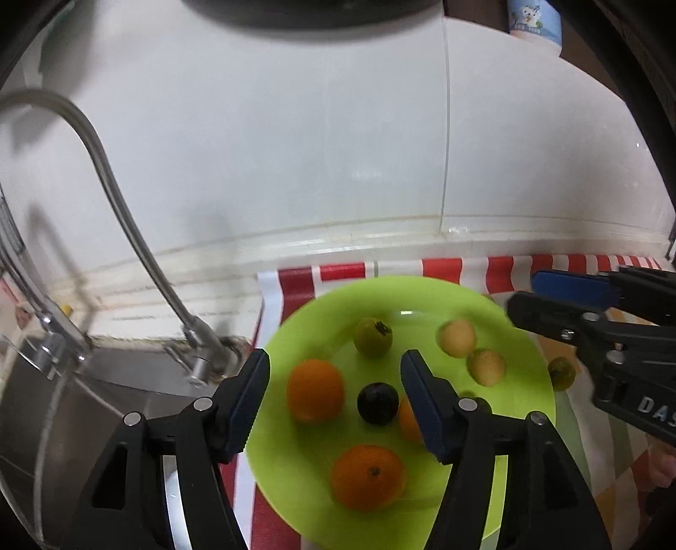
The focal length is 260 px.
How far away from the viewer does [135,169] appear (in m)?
0.175

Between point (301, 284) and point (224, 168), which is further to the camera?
point (301, 284)

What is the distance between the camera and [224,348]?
0.219 metres

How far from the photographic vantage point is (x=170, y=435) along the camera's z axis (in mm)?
60

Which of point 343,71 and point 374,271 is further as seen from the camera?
point 374,271

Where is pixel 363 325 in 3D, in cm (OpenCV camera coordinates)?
(2.0, 2.7, 18.2)

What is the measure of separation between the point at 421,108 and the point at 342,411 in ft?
0.754

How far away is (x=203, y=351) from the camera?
18.8cm

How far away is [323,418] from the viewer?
5.53 inches

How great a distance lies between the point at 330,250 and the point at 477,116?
0.592 ft

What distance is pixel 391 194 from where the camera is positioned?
212 millimetres

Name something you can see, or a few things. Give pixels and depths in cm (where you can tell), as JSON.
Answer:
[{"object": "orange", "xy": [314, 395], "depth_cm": 14.1}, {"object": "dark plum", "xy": [377, 402], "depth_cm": 14.3}, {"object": "steel faucet", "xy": [126, 224], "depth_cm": 11.3}, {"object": "lime green plate", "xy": [517, 353], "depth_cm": 16.0}, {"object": "small green fruit", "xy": [560, 372]}]

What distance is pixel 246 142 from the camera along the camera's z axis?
0.578 ft

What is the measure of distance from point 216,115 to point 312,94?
3.03 inches

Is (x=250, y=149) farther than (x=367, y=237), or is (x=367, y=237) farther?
(x=367, y=237)

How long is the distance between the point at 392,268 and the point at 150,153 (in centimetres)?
25.4

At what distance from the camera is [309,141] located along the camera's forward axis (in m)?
0.179

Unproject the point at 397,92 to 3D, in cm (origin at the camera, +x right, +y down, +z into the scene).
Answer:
(4.6, -14.5, 15.0)
